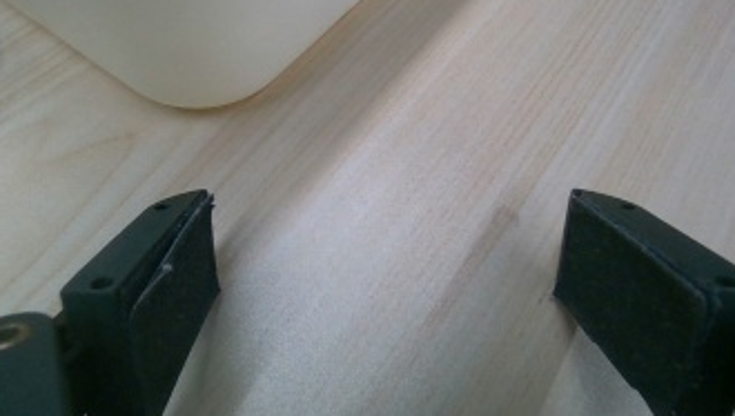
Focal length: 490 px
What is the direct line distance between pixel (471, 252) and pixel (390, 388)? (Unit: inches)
1.4 inches.
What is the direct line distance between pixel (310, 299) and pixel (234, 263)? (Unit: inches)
0.7 inches.
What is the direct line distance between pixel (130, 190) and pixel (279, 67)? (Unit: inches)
1.9 inches.
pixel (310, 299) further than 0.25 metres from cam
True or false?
False.
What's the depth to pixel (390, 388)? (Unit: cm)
9.7 centimetres.
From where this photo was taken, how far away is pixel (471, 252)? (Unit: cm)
11.1 centimetres.
